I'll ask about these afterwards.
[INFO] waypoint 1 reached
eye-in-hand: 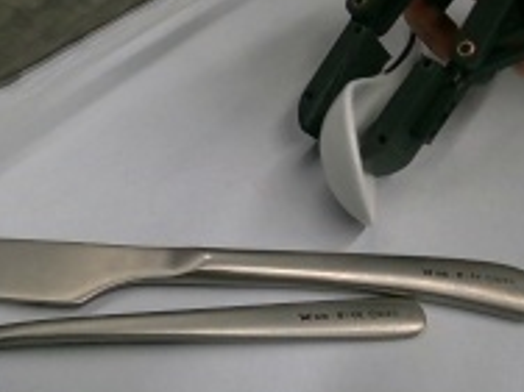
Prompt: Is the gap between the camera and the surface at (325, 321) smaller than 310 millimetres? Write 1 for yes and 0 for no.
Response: 1

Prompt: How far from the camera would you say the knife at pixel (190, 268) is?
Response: 176 millimetres.

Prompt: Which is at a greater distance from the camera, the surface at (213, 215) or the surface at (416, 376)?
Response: The surface at (213, 215) is further away.

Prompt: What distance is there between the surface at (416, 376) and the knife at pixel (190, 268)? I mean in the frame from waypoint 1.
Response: 70 millimetres or so.

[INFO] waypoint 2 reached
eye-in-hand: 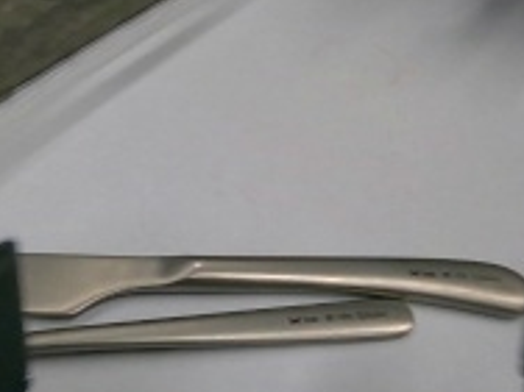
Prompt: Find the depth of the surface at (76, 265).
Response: Roughly 178 millimetres.

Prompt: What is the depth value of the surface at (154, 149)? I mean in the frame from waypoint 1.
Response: The depth is 216 millimetres.

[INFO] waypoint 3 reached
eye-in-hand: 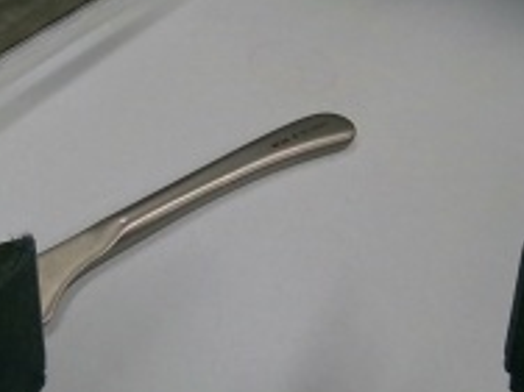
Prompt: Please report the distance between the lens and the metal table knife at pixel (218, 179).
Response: 211 millimetres.

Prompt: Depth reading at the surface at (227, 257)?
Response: I'd say 190 millimetres.

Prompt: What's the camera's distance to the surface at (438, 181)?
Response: Roughly 235 millimetres from the viewpoint.

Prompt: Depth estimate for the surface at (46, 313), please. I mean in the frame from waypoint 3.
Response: It's about 161 millimetres away.

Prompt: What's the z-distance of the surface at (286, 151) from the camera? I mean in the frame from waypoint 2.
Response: Approximately 233 millimetres.

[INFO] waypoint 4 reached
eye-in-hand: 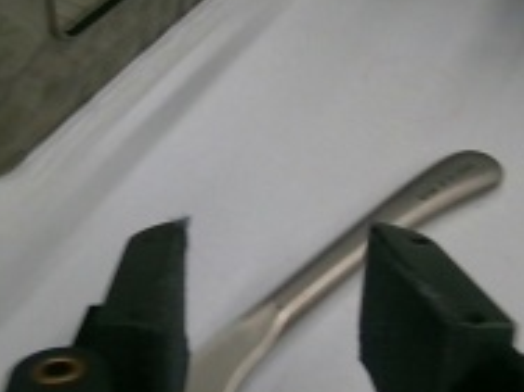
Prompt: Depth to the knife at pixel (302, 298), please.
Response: Somewhere near 173 millimetres.

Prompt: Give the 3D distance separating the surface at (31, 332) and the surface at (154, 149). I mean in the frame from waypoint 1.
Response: About 85 millimetres, straight-line.

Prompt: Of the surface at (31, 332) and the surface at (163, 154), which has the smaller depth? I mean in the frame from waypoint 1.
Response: That would be the surface at (31, 332).

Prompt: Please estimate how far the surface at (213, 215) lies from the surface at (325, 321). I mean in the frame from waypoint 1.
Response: That's roughly 52 millimetres.

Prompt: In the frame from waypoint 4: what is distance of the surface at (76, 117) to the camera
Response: Roughly 208 millimetres.

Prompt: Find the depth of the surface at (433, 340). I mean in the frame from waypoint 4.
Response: It's roughly 76 millimetres from the lens.

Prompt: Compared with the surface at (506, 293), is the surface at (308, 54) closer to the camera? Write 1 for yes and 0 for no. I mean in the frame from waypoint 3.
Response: 0

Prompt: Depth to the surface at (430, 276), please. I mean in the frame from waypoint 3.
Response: I'd estimate 198 millimetres.

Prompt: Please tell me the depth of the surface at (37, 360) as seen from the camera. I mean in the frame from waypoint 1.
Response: The camera is 150 millimetres from the surface at (37, 360).

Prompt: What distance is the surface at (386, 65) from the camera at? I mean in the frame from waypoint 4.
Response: 256 millimetres or so.

